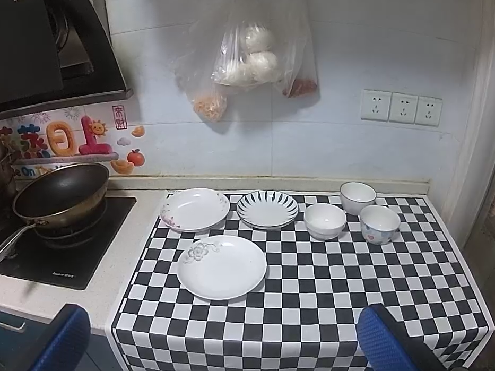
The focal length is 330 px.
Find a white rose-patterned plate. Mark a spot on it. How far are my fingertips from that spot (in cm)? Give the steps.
Where the fingertips would meet: at (222, 295), depth ≈ 13.1 cm
White rose-patterned plate: at (219, 267), depth ≈ 75.3 cm
Forward = object depth - fingertip depth = 75.3 - 13.1 = 62.2 cm
Right of the fingertips ≈ -0.8 cm
Down from the fingertips ≈ 9.9 cm
Straight-line distance = sqrt(forward^2 + right^2 + down^2) = sqrt(62.2^2 + (-0.8)^2 + 9.9^2) = 63.0 cm
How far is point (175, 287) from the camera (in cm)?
70.9
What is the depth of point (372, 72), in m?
0.752
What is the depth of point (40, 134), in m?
1.001
